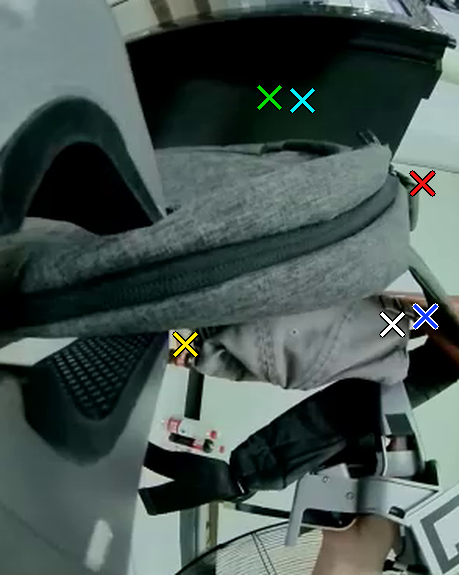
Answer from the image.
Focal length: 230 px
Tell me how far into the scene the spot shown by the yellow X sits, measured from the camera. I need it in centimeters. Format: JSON {"estimate_cm": 94.4}
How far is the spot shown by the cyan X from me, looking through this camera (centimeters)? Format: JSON {"estimate_cm": 28.3}
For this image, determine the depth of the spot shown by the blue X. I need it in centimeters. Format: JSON {"estimate_cm": 19.1}
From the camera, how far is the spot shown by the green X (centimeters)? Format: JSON {"estimate_cm": 29.2}
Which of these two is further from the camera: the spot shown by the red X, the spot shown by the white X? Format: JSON {"estimate": "spot shown by the red X"}
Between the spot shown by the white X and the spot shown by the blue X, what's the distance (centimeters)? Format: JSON {"estimate_cm": 6.0}
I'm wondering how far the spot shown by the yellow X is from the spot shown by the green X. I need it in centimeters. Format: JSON {"estimate_cm": 86.0}
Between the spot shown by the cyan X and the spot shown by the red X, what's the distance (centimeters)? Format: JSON {"estimate_cm": 105.6}
